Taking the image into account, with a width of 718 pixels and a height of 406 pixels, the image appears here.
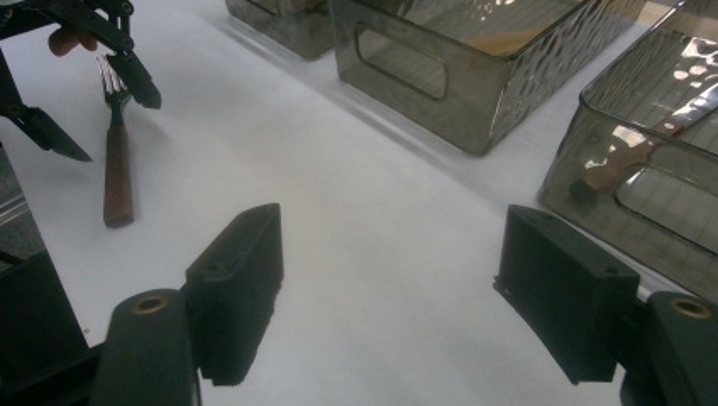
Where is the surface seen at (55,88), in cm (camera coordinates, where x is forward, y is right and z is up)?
(33.7, -28.0, 10.6)

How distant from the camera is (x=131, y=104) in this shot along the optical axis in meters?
0.317

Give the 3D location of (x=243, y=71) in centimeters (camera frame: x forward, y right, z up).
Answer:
(33.8, -10.6, 12.1)

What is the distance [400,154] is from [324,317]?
0.125 metres

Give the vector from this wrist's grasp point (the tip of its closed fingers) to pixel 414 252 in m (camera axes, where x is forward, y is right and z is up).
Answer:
(0.100, 0.023, -0.022)

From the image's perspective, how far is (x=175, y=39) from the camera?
1.249 ft

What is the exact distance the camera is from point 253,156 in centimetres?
27.0

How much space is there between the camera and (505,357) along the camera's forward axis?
17.5 centimetres

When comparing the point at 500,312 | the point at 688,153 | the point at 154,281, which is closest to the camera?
the point at 688,153

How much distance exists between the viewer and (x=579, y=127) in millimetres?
176

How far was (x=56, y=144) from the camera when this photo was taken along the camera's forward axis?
0.226 m

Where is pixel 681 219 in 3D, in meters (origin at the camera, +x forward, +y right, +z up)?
(0.211, 0.186, -0.009)

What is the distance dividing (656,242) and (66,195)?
0.363 meters

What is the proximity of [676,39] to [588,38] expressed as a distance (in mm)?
91

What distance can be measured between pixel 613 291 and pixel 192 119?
0.309 metres

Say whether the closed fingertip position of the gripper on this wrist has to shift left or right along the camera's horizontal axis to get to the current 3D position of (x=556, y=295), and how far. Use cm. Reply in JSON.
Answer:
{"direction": "right", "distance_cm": 3.3}

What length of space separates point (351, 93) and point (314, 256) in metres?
0.155

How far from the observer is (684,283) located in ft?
0.601

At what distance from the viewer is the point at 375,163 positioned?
0.258 meters

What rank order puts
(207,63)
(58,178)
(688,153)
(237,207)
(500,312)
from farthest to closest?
(207,63)
(58,178)
(237,207)
(500,312)
(688,153)

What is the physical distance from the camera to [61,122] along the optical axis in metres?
0.307

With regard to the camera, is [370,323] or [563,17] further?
[563,17]

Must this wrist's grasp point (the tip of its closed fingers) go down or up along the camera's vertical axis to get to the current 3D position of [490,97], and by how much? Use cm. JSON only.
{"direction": "up", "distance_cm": 6.9}

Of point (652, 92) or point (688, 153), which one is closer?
point (688, 153)

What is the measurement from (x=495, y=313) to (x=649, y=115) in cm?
20.5

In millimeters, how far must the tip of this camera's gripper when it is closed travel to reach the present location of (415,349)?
96

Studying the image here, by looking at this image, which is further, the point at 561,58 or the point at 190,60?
the point at 190,60
